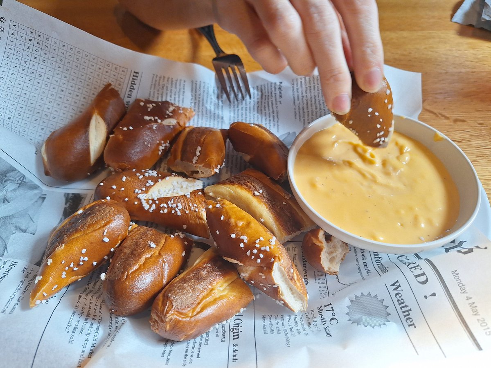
From where the camera stands, is the white ceramic bowl @ column 438, row 149 or the metal fork @ column 226, row 66 closer? -> white ceramic bowl
Is the metal fork @ column 226, row 66 more than 1 cm in width? Reply YES or NO. -> YES
What's the minimum gripper opening that fits around the golden brown pretzel crust @ column 157, row 203 (cm)? Roughly is fine. -> 4
Not the length, the width: how wide is the white ceramic bowl @ column 438, row 149 (cm)? Roughly is fine. -> 13
What's the z-distance of the golden brown pretzel crust @ column 157, row 203 from the camera (cm)? Roughly is fine. -> 36
How far is the metal fork @ column 226, row 66 away from the golden brown pretzel crust @ column 157, row 203 (cm)? Roughly is fine. -> 14
